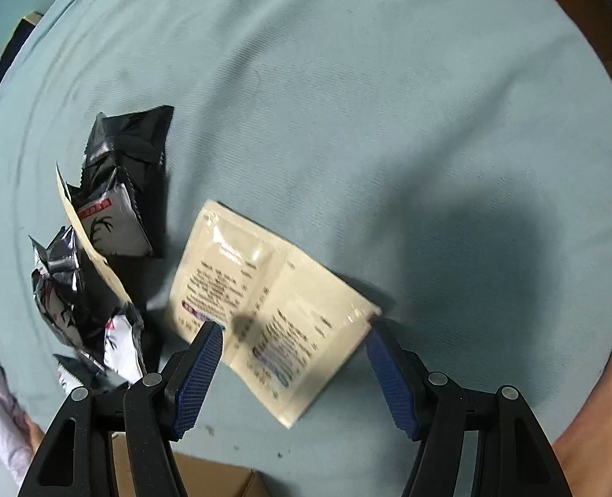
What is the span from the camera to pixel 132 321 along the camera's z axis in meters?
0.111

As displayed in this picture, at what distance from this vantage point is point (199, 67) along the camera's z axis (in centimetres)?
11.5

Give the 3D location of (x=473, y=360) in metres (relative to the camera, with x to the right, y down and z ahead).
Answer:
(0.074, 0.048, 0.096)

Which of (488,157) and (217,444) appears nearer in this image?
(488,157)

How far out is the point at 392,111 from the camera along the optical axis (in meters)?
0.097

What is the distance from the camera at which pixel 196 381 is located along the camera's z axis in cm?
7.9

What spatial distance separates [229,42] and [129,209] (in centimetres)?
10.1

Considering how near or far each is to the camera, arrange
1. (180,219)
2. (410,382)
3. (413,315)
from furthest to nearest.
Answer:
1. (180,219)
2. (413,315)
3. (410,382)

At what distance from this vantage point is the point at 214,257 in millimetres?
118

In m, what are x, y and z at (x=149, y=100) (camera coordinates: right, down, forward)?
(-0.091, -0.089, 0.125)

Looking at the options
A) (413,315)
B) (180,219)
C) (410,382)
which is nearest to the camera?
(410,382)

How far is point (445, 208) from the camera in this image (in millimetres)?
96

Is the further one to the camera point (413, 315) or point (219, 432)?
point (219, 432)

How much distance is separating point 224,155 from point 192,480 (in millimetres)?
212

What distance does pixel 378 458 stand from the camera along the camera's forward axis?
0.110m

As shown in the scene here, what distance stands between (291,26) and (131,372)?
194 millimetres

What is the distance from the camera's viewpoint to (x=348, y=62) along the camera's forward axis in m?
0.099

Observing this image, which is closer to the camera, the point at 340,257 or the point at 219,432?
the point at 340,257

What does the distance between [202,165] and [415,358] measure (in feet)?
0.394

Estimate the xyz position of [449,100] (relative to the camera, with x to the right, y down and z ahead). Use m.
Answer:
(0.060, -0.062, 0.091)

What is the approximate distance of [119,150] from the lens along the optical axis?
106 millimetres

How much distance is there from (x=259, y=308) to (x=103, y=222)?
3.46 inches

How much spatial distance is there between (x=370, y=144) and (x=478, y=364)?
0.346 ft
